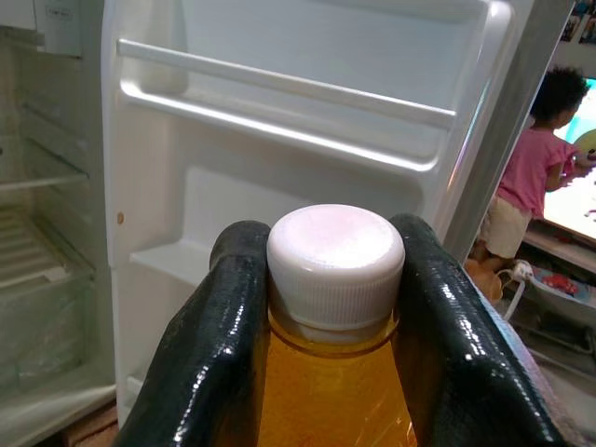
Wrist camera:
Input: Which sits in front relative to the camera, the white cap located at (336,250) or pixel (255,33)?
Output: Between the white cap located at (336,250) and pixel (255,33), the lens is nearest to the white cap located at (336,250).
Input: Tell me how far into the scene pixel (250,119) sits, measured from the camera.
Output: From the lens, pixel (250,119) is about 37.2 cm away.
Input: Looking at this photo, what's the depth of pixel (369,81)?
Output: Along the camera's viewing axis, pixel (369,81) is 34.5 cm out.
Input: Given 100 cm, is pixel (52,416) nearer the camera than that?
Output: yes
